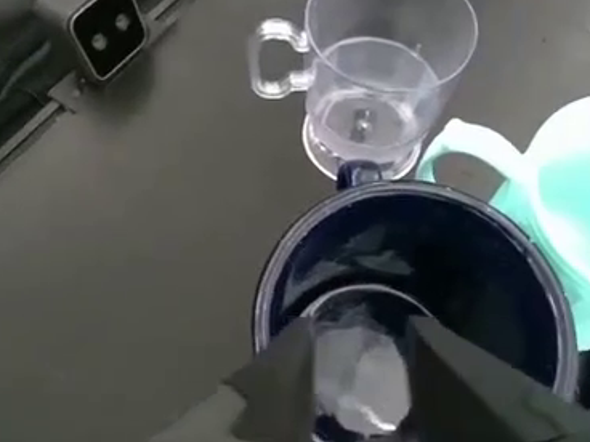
Which side of the frame should the arm head for if it wants to avoid the mug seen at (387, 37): right or left?
Left
With col = int(2 * x / width), which index would the mug get, column 1 or column 0?
Column 1
